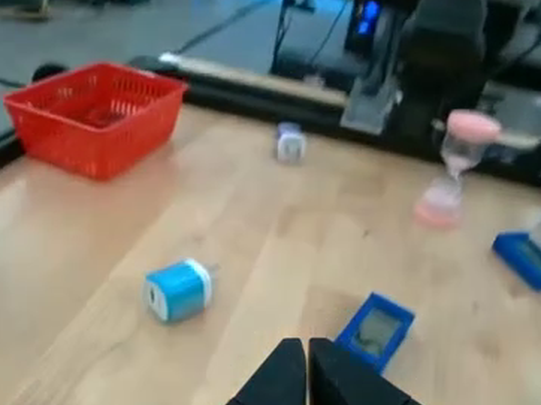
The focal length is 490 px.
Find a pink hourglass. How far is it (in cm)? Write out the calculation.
Pixel: (474, 129)
Edge pixels: (428, 223), (480, 112)
Size in the image = √((480 - 428)² + (223 - 112)²) = 123 px
Actual size ≈ 10.6 cm
Depth = focal length × actual size / size in the image = 490 × 10.6 / 123 = 42.2 cm
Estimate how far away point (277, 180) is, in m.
0.49
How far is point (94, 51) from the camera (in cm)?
318.5
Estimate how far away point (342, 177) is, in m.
0.52
